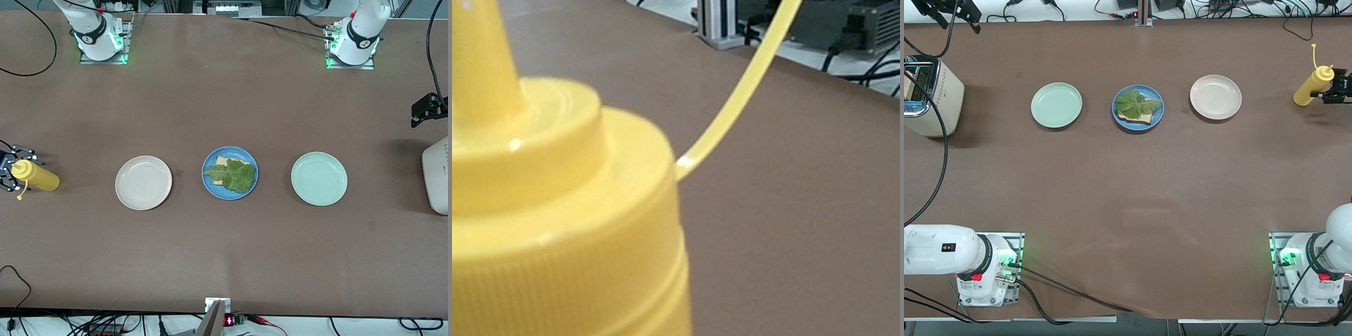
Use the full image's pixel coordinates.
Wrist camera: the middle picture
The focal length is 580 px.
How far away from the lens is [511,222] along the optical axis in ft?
0.27

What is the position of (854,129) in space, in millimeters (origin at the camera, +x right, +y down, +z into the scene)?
(151, -32, 518)

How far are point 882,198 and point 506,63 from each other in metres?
0.36

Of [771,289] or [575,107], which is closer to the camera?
[575,107]

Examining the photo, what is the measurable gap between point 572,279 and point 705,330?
0.22 metres

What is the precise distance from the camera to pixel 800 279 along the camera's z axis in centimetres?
33.0

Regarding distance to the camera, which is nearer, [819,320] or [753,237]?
[819,320]

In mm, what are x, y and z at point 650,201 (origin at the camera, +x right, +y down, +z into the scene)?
(-4, 5, 90)

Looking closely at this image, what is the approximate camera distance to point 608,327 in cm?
8.9

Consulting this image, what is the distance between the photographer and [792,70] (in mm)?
675

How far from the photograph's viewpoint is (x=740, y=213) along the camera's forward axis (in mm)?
398

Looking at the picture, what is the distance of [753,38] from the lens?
32.39 inches

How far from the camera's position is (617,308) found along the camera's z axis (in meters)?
0.09

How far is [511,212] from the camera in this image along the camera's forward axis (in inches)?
3.22

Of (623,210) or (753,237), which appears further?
(753,237)

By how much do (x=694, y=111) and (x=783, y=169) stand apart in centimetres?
15.1

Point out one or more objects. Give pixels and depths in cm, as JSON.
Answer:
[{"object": "bottle", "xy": [518, 285], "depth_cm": 8.0}]

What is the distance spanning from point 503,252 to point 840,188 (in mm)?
374
